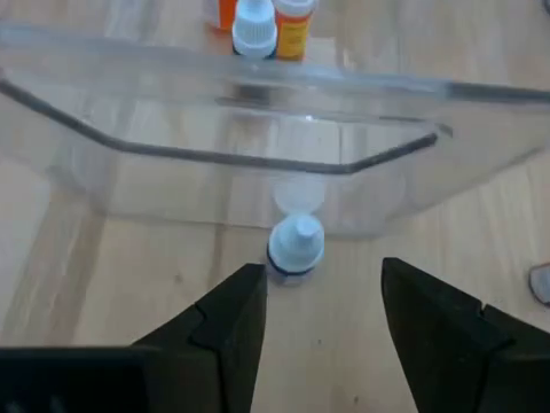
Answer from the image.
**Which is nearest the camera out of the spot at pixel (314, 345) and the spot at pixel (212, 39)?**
the spot at pixel (314, 345)

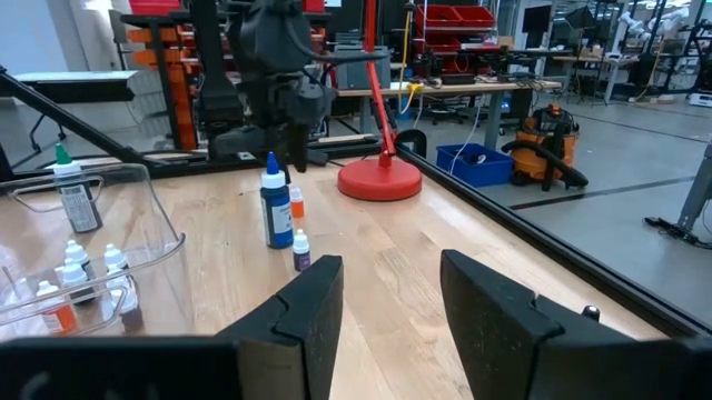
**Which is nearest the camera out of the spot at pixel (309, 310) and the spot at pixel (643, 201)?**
the spot at pixel (309, 310)

